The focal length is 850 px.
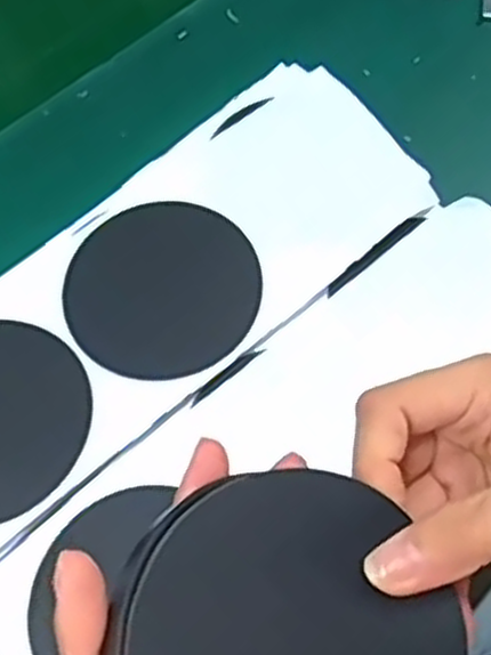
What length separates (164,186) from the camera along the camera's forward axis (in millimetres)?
457

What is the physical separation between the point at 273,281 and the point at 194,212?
56 millimetres

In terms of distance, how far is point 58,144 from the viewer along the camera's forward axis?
518mm

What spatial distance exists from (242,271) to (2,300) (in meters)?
0.117

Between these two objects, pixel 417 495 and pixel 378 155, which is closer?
pixel 417 495

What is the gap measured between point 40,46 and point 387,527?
44.7cm

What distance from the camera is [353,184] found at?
45.2 cm

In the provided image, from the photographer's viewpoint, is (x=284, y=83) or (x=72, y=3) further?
(x=72, y=3)

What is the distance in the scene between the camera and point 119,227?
444 mm

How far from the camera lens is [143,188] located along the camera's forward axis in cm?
45.8

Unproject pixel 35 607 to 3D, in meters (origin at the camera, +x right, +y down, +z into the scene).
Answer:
(-0.085, 0.115, 0.379)

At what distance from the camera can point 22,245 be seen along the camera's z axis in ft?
1.756

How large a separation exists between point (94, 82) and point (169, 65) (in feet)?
0.151

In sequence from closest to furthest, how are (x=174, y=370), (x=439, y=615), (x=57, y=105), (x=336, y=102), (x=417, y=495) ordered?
1. (x=439, y=615)
2. (x=417, y=495)
3. (x=174, y=370)
4. (x=336, y=102)
5. (x=57, y=105)

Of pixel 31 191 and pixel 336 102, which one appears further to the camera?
pixel 31 191

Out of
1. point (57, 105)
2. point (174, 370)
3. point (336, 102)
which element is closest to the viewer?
point (174, 370)

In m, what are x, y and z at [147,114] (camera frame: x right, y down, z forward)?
(-0.059, -0.130, 0.523)

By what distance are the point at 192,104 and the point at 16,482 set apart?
248 millimetres

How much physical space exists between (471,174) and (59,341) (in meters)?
0.236

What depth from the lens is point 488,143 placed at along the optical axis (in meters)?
0.472

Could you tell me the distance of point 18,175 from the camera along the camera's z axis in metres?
0.521

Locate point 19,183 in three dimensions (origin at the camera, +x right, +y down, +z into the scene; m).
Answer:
(-0.132, -0.087, 0.523)

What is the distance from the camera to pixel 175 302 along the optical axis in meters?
0.428
